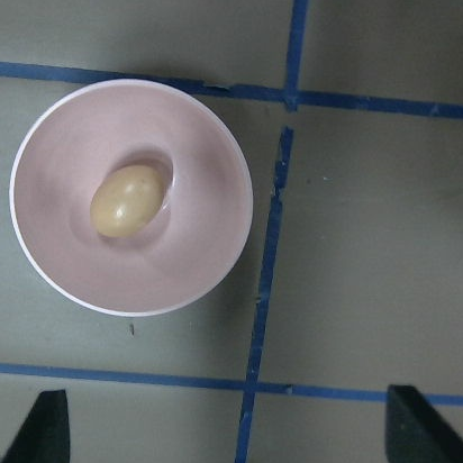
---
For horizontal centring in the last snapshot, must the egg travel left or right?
right
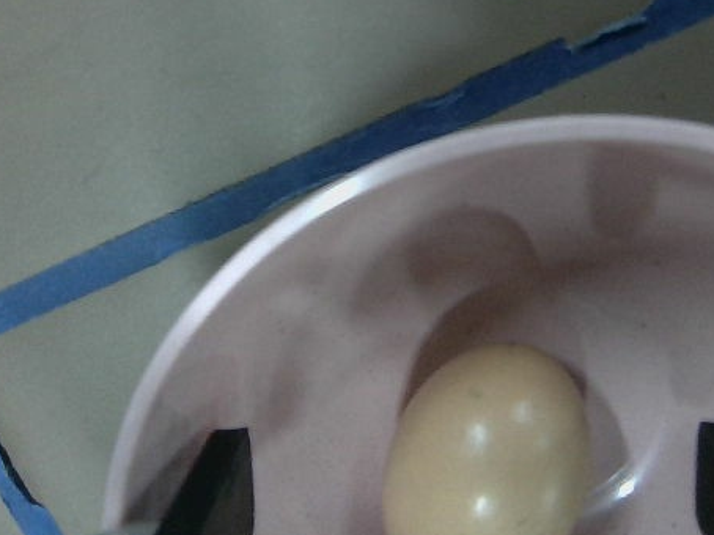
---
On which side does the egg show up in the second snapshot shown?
right
